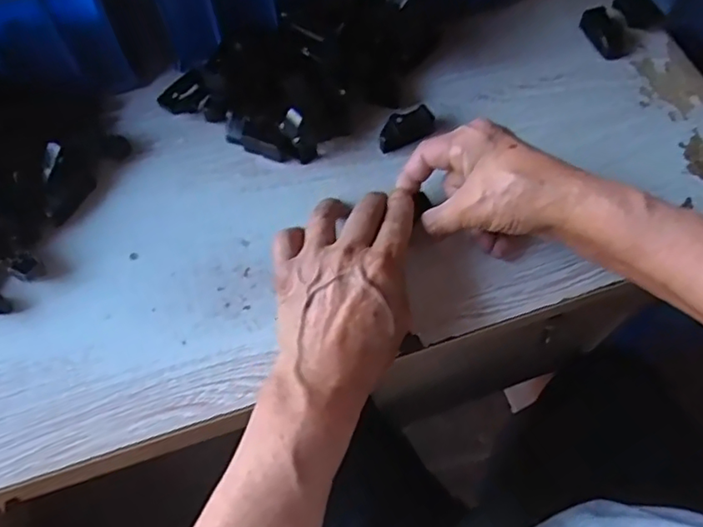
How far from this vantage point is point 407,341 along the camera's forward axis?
1.367ft

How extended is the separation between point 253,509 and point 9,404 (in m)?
0.197

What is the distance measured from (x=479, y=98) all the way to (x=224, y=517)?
391 millimetres

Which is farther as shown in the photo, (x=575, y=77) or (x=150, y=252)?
(x=575, y=77)

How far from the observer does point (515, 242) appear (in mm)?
431

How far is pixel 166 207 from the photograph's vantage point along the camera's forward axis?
47.1 centimetres

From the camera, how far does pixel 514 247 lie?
0.432 metres

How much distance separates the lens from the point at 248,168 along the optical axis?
1.586 feet

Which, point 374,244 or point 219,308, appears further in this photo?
point 219,308

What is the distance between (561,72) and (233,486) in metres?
0.438

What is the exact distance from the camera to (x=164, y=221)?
0.466m

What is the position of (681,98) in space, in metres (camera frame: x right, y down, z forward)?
(0.285, -0.142, 0.501)

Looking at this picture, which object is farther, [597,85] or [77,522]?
[77,522]

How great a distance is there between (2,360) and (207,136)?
0.740 feet

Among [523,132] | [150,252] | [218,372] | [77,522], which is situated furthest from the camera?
[77,522]

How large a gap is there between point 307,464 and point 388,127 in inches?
10.64

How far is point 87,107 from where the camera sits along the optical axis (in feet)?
1.595

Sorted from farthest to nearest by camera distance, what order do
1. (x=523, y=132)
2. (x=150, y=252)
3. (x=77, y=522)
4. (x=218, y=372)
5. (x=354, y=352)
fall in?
(x=77, y=522) → (x=523, y=132) → (x=150, y=252) → (x=218, y=372) → (x=354, y=352)

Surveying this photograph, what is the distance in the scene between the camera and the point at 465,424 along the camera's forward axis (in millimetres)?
1120

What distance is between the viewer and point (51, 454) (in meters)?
0.384

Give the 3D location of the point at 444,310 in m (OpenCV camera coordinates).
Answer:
(0.067, 0.034, 0.421)

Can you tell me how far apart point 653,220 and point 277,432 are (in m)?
0.249

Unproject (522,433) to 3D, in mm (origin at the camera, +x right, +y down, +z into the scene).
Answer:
(287, 285, 984)
